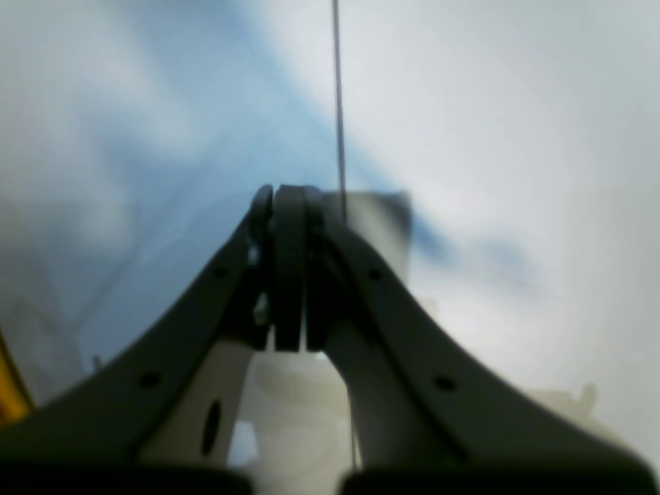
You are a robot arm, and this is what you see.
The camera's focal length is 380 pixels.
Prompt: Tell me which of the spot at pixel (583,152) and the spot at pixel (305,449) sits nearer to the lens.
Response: The spot at pixel (583,152).

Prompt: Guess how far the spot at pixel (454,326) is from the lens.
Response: 14.3 centimetres.

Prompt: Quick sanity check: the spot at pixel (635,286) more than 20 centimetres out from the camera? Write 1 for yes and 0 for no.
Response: 0

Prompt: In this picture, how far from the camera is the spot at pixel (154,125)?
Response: 12.2 centimetres.

